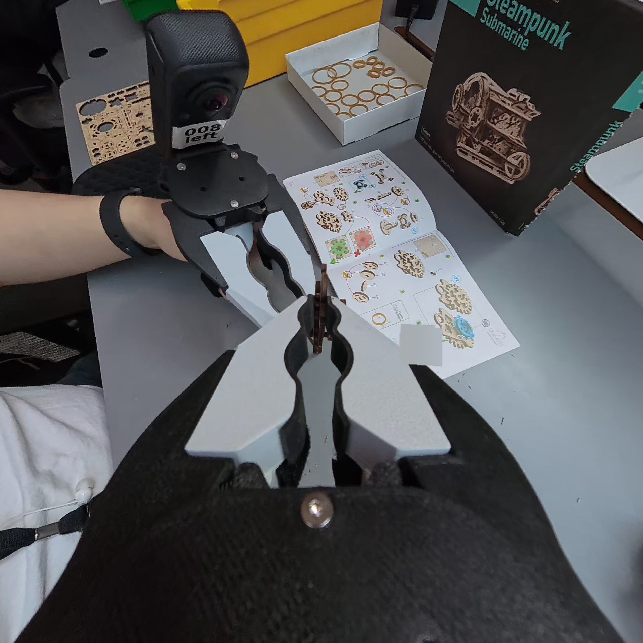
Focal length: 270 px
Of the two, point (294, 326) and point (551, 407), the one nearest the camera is point (294, 326).
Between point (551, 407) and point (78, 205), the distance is 46.5 centimetres.
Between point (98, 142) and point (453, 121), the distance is 49.3 centimetres.
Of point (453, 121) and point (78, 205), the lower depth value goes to point (78, 205).
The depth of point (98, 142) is 40.1 centimetres.
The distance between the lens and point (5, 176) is 92.2 centimetres.
